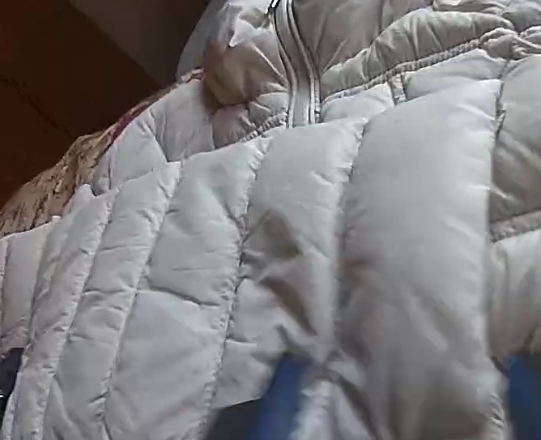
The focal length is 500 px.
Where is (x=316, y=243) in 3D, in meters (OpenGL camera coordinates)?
(0.012, -0.006, -0.136)

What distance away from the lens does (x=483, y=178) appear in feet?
0.410

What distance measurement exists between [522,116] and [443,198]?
0.132 ft

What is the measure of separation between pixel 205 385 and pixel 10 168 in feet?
3.971

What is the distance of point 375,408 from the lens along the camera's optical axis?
0.105m

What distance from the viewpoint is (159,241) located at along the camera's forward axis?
0.587 feet

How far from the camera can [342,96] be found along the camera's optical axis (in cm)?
20.8

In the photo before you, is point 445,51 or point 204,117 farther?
point 204,117

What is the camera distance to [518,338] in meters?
0.100

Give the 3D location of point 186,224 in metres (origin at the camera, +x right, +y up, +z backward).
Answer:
(-0.030, -0.001, -0.174)

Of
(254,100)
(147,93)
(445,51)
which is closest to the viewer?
(445,51)

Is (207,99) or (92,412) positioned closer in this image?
(92,412)

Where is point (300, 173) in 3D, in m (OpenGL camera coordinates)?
(0.009, 0.014, -0.153)

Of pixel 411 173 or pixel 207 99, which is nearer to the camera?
pixel 411 173

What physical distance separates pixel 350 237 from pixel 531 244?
0.047 m

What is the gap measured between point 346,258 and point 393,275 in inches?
0.63

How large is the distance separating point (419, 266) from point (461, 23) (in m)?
0.126

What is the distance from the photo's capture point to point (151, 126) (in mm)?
334

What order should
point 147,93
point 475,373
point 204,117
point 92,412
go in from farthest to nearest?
point 147,93 > point 204,117 > point 92,412 > point 475,373

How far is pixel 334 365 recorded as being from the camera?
117 mm

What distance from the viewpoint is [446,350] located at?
10.0cm

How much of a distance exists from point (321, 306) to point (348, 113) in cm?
9.9

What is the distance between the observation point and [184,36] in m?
1.408
